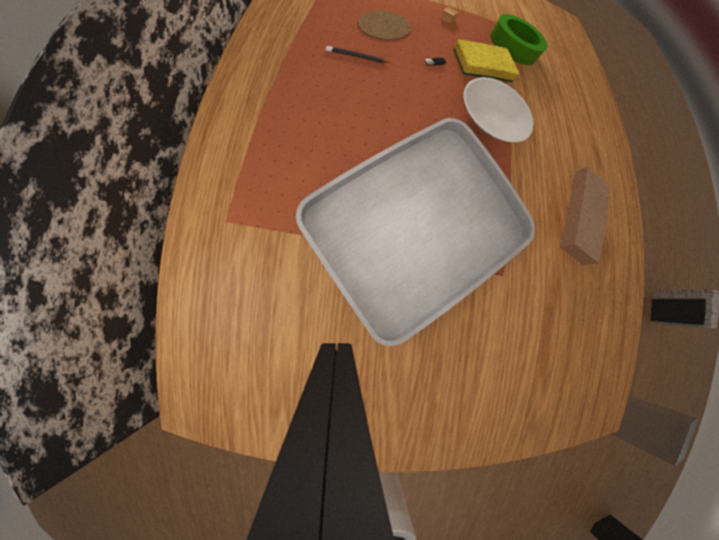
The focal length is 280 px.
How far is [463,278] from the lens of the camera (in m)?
0.35

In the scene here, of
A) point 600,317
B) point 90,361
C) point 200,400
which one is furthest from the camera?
point 600,317

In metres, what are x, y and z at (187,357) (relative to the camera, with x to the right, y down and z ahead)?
(-0.238, 0.121, 0.328)

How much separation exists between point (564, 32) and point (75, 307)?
1.10 m

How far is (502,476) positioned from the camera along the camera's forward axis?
3.687 feet

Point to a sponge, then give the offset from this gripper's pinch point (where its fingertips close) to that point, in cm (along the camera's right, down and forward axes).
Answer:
(485, 61), offset (22.0, -38.2, 21.7)

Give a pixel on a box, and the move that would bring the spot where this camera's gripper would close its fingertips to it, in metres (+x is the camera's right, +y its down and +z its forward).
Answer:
(586, 217), offset (0.356, -0.117, 0.198)

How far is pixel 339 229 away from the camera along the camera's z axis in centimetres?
34.3

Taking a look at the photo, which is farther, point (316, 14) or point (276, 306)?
point (316, 14)

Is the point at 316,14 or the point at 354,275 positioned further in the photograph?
the point at 316,14

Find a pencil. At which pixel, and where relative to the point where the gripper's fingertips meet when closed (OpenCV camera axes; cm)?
[356, 54], offset (0.5, -37.8, 22.9)

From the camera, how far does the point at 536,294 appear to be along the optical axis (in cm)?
35.4

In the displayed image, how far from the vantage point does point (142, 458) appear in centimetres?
103.9

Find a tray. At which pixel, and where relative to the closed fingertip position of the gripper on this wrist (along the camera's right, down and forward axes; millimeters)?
(415, 228), offset (81, -89, 219)

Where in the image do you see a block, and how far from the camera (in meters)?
(448,15), 0.363 meters

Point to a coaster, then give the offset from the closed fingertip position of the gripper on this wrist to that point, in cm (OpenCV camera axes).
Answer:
(384, 25), offset (5.6, -47.1, 24.0)

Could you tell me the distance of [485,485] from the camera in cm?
111.7

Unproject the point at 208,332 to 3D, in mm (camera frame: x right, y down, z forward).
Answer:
(-201, 83, 332)

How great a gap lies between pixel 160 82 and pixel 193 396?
463 millimetres

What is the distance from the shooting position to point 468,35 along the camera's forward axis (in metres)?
0.38

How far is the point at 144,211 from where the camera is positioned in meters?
0.33

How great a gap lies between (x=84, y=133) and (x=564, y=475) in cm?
240.6

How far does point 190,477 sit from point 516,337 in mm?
1700
